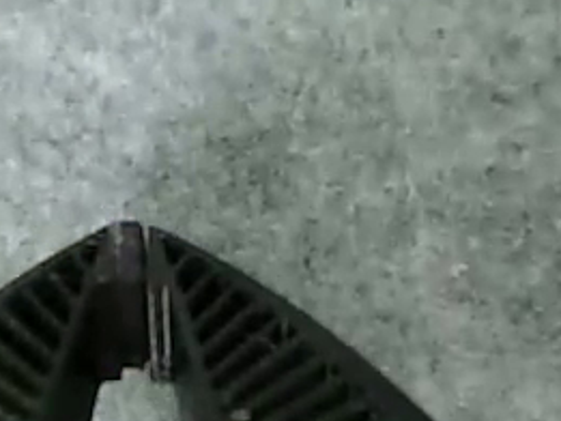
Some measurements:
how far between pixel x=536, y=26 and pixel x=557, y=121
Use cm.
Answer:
Approximately 1.4 cm.
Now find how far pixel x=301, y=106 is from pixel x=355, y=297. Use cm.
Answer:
Approximately 3.0 cm.
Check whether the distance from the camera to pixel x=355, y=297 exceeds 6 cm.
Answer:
Yes.
